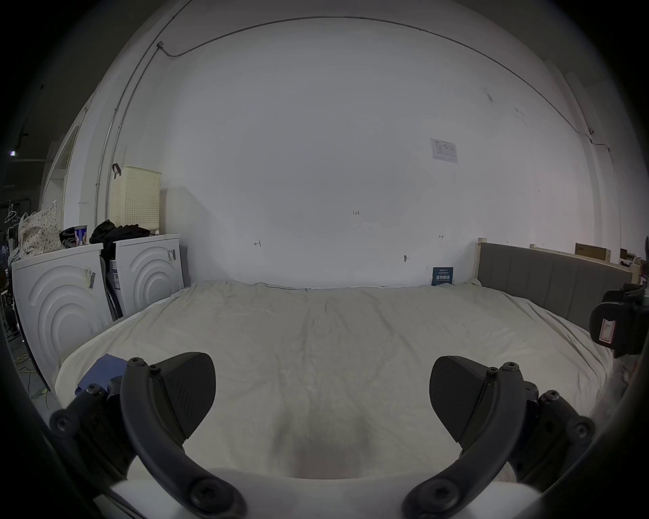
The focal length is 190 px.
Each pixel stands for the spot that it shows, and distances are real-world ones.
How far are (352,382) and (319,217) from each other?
3.212 ft

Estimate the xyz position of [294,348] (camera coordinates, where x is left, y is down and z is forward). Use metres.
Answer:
(0.089, 0.256, 0.519)

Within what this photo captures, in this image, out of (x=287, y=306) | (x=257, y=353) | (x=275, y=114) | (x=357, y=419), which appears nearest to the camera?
(x=357, y=419)

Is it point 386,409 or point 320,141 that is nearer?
point 386,409

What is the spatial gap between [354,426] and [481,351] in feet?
1.50

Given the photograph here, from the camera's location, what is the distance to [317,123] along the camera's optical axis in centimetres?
108.3

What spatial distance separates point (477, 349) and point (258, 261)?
1.26m

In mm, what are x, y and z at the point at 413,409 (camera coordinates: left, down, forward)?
(-182, 305, 288)

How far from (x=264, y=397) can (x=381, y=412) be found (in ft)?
0.80

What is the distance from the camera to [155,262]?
0.89 m

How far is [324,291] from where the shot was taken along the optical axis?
42.21 inches

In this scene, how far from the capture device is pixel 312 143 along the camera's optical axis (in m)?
1.11

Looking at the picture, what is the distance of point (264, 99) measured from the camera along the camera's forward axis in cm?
104.6

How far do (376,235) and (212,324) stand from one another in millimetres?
1022

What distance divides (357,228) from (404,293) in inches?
19.15

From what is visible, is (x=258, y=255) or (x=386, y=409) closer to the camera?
(x=386, y=409)

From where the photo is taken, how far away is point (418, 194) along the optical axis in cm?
114.2

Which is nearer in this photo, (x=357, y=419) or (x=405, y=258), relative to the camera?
(x=357, y=419)

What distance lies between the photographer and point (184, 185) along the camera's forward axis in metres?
1.18

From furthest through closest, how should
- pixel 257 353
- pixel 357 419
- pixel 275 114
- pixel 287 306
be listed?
1. pixel 275 114
2. pixel 287 306
3. pixel 257 353
4. pixel 357 419

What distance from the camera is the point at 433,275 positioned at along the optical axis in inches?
47.75

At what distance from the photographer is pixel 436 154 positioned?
1.09 meters

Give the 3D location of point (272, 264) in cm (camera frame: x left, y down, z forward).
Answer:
(34.7, 2.4, 124.2)
